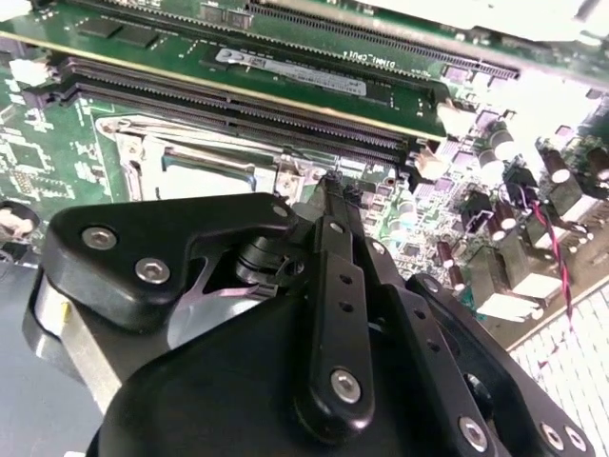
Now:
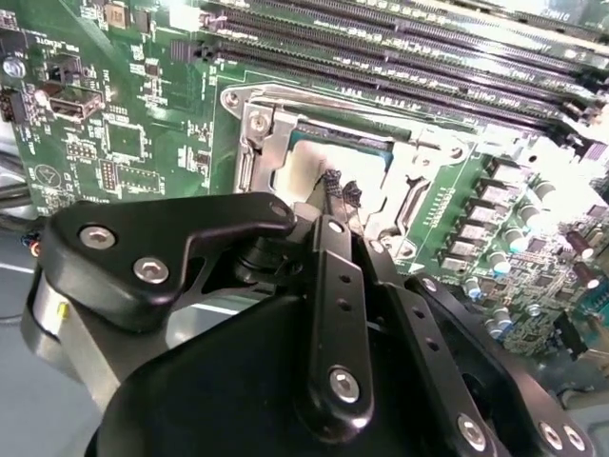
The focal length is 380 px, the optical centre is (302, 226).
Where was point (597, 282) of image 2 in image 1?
[462, 286]
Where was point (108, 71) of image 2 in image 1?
out of view
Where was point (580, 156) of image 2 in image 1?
[411, 192]
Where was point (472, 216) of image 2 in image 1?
hidden
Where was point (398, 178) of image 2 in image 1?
hidden
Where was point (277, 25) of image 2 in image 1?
[125, 71]
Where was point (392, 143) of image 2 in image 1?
[253, 168]
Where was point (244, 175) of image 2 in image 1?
[133, 189]
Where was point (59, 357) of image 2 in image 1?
on the gripper
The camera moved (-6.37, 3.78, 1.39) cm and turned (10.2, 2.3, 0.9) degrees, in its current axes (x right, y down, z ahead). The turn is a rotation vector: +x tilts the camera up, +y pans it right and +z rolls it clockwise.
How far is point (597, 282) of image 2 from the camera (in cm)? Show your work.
Match in image 1: (462, 286)
Lens distortion: small
Corrected for the turn = (462, 286) rotated by (-10.2, -2.3, -0.9) degrees = (452, 354)
Parallax in x = 452 - 597 = -145 px
Pixels from centre = 452 - 302 = 150 px
Depth = (focal length * move right - pixels from centre * move ahead) / parallax = (380 * (-6.37) - 150 * 1.39) / (-145) = (-2420.6 - 208.5) / (-145) = -2629.1 / (-145) = 18.1 cm
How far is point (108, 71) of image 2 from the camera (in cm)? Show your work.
Match in image 1: out of view, so can't triangulate
Depth ~ 14.8 cm
